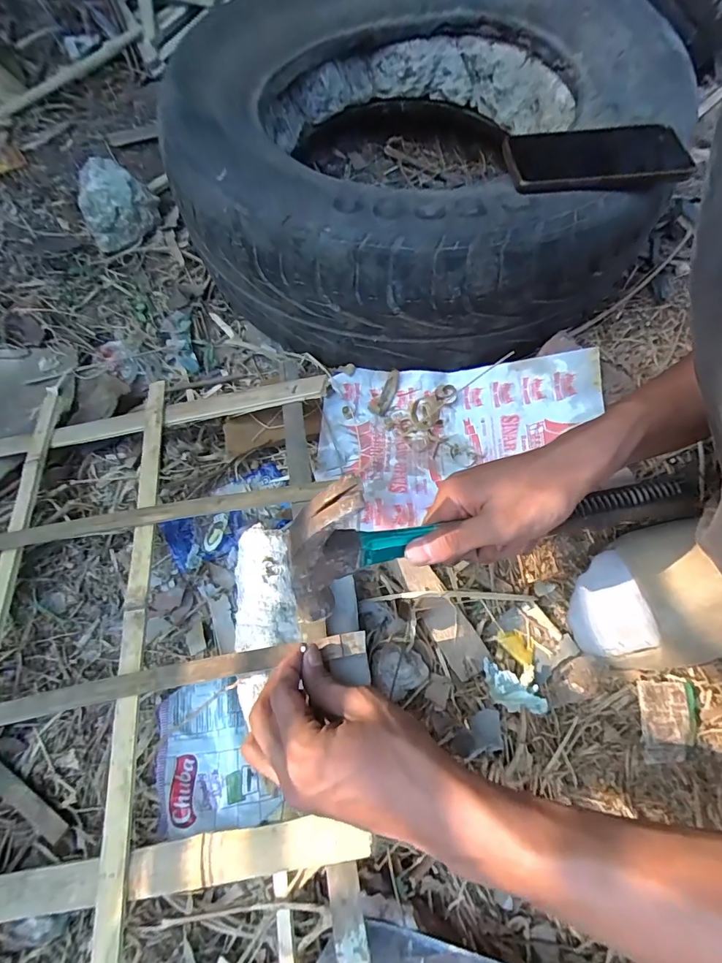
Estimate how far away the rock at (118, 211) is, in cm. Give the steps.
Edge pixels: (110, 159), (110, 254)
Actual size ≈ 13.6 cm
Size in pixels = 254 - 159 = 95 px
Focal length ≈ 450 px
Distance = focal length × actual size / size in pixels = 450 × 13.6 / 95 = 64.4 cm
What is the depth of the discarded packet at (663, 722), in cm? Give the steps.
Edge pixels: (666, 680), (666, 764)
Actual size ≈ 6.9 cm
Size in pixels = 764 - 680 = 84 px
Distance = focal length × actual size / size in pixels = 450 × 6.9 / 84 = 37.0 cm
